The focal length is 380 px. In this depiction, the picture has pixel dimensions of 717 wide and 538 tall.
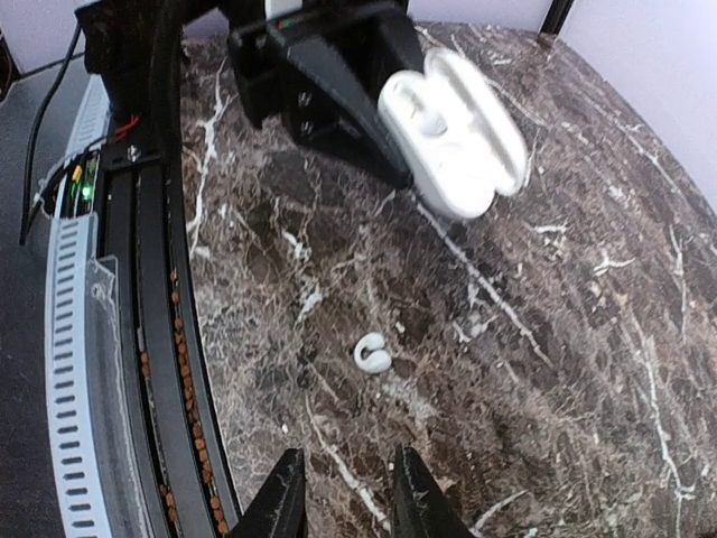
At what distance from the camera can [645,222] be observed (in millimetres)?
358

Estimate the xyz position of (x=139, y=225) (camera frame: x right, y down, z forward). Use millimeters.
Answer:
(-174, -37, 287)

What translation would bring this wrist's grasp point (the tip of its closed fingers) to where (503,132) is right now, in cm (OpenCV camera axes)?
(5.7, -10.3, 3.5)

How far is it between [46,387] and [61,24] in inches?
20.52

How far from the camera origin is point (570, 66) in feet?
1.749

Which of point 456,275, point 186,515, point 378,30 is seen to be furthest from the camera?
point 456,275

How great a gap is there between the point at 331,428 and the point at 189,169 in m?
0.250

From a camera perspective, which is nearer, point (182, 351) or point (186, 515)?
point (186, 515)

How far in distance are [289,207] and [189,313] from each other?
117 mm

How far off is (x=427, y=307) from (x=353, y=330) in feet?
0.190

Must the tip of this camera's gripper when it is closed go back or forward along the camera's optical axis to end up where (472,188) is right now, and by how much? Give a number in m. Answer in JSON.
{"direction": "forward", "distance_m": 0.049}

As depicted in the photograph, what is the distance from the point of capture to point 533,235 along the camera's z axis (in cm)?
32.3

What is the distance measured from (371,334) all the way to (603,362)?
0.661 feet

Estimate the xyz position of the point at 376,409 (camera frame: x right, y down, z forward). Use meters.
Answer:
(0.019, 0.090, 0.237)

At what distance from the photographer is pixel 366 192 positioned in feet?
1.069

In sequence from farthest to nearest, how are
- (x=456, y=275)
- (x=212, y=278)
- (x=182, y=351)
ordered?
(x=456, y=275)
(x=212, y=278)
(x=182, y=351)

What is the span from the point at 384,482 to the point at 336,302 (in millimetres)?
128

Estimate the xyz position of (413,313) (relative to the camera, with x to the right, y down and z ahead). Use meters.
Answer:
(0.048, 0.031, 0.274)

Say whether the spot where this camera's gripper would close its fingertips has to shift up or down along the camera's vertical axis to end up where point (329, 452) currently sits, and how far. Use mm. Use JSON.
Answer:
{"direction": "down", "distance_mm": 61}

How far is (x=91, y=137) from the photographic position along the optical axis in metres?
0.330

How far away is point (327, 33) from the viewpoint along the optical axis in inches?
6.01

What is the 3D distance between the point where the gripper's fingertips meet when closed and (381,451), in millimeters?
146

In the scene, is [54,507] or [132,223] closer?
[54,507]

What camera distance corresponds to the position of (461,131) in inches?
5.54

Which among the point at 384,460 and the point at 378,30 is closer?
the point at 378,30

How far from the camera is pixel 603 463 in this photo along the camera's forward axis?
22.5cm

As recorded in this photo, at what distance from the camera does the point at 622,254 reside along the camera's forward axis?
0.328 metres
